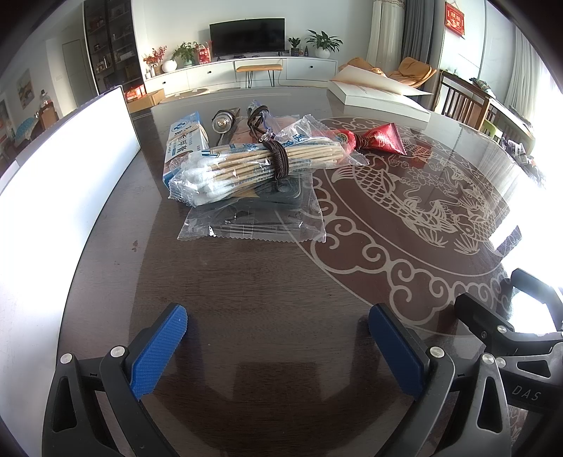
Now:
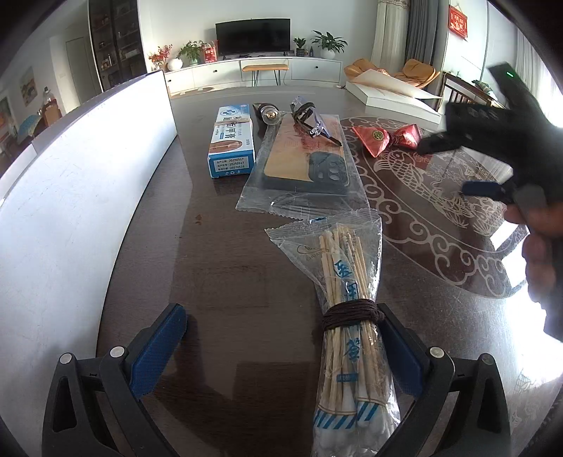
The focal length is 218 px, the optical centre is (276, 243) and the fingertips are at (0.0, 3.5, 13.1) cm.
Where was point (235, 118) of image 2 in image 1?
[185, 130]
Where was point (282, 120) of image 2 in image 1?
[237, 127]
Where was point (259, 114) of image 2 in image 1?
[215, 124]
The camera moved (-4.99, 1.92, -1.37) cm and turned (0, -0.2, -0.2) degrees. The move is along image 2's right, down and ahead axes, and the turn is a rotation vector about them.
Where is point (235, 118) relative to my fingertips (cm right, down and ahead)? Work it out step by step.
In image 1: (185, 130)
Lens distortion: too large to triangulate
Estimated depth ≈ 21.8 cm
Right of the camera ≈ -4.8 cm
Down from the camera ≈ -14.5 cm
From the fingertips = (right, down, depth) - fingertips = (-4.8, -14.5, 21.8) - (0.0, 3.5, 13.1) = (-4.8, -18.0, 8.7) cm
Between the fingers? no
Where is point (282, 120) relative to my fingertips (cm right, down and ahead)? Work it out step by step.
In image 1: (237, 127)
Lens distortion: too large to triangulate
Estimated depth ≈ 25.7 cm
Right of the camera ≈ 0.8 cm
Down from the camera ≈ -16.6 cm
From the fingertips = (right, down, depth) - fingertips = (0.8, -16.6, 25.7) - (0.0, 3.5, 13.1) = (0.8, -20.1, 12.6) cm
Between the fingers? no
